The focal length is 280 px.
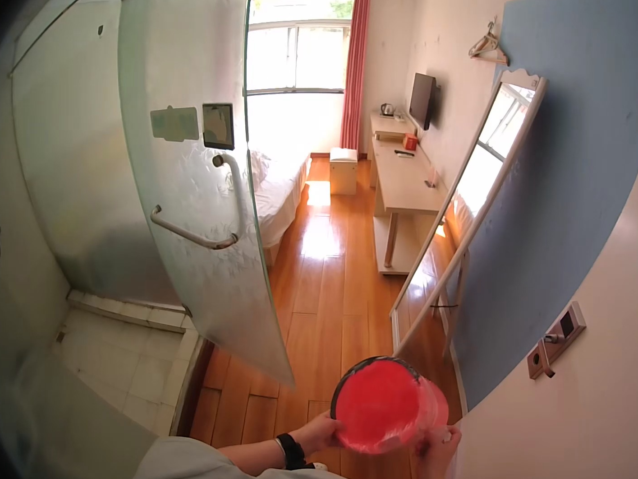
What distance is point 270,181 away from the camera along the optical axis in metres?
2.146

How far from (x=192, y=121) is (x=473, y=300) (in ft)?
4.417

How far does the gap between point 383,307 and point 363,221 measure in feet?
3.318

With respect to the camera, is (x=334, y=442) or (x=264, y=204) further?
(x=264, y=204)

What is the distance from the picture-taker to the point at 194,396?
46.98 inches

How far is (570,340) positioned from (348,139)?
123.19 inches

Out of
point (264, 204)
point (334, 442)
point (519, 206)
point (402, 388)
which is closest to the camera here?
point (334, 442)

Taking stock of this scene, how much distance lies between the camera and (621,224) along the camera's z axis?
285 mm

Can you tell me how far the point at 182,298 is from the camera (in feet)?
4.188

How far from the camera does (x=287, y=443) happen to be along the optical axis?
0.410m

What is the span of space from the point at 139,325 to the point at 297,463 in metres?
1.677

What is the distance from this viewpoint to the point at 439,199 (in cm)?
170.9

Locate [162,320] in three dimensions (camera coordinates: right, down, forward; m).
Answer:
(-1.014, 0.489, 1.507)

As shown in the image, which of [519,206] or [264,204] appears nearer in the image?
[519,206]

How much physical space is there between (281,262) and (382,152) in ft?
4.129

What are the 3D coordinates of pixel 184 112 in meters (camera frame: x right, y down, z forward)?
(-0.358, -0.316, 0.596)

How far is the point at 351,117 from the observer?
10.064 ft

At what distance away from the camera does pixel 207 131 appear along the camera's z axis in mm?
598

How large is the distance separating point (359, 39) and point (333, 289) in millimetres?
2685

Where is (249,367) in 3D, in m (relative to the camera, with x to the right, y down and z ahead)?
(-0.400, 0.679, 1.366)

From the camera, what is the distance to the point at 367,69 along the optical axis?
281.6 centimetres

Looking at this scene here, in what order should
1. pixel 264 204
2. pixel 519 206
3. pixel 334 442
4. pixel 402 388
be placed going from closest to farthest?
1. pixel 334 442
2. pixel 402 388
3. pixel 519 206
4. pixel 264 204
